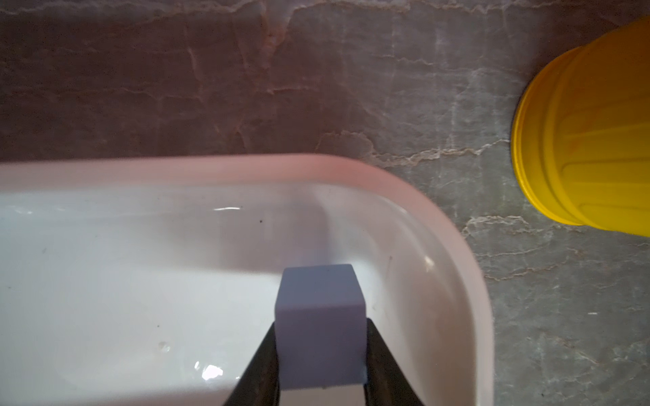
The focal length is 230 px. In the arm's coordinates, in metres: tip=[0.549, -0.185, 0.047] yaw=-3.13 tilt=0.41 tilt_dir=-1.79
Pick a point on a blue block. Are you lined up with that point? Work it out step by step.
Blue block: pixel (321, 327)
Spot straight below the gripper: (322, 330)
Error right in the picture ≈ -0.002 m
Error up in the picture ≈ 0.012 m
Picture right, in the arm's axes = (cos(yaw), sin(yaw)) = (cos(-3.13), sin(-3.13)) = (-1.000, -0.012)
Picture up, in the arm's axes = (-sin(yaw), cos(yaw)) = (0.012, -1.000)
Move = error right · picture right + error up · picture up = -0.002 · (-1.000, -0.012) + 0.012 · (0.012, -1.000) = (0.002, -0.012) m
Goal = tip + move = (0.549, -0.185) + (0.002, -0.012) = (0.551, -0.197) m
Distance to move = √(0.002² + (-0.012)²) = 0.012 m
Lined up (within 0.02 m)? 0.012 < 0.02, so yes
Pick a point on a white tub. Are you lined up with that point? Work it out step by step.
White tub: pixel (147, 251)
Spot straight below the gripper: (322, 330)
Error right in the picture ≈ -0.082 m
Error up in the picture ≈ 0.028 m
Picture right, in the arm's axes = (cos(yaw), sin(yaw)) = (cos(-3.13), sin(-3.13)) = (-1.000, -0.012)
Picture up, in the arm's axes = (-sin(yaw), cos(yaw)) = (0.012, -1.000)
Move = error right · picture right + error up · picture up = -0.082 · (-1.000, -0.012) + 0.028 · (0.012, -1.000) = (0.082, -0.027) m
Goal = tip + move = (0.549, -0.185) + (0.082, -0.027) = (0.631, -0.212) m
Distance to move = √(0.082² + (-0.027)²) = 0.086 m
Lined up (within 0.02 m)? 0.086 ≥ 0.02, so no
